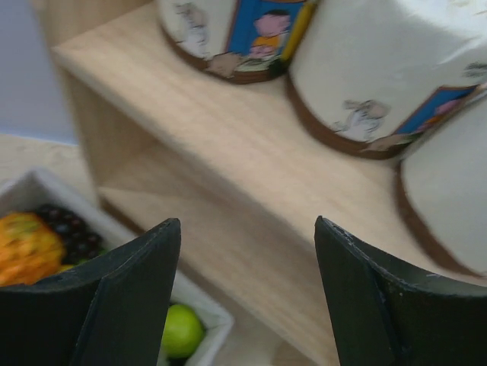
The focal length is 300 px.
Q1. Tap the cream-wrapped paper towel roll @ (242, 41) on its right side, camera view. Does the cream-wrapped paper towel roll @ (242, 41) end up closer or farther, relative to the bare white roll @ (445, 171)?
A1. farther

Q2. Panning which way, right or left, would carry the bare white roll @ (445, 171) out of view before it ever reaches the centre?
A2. left

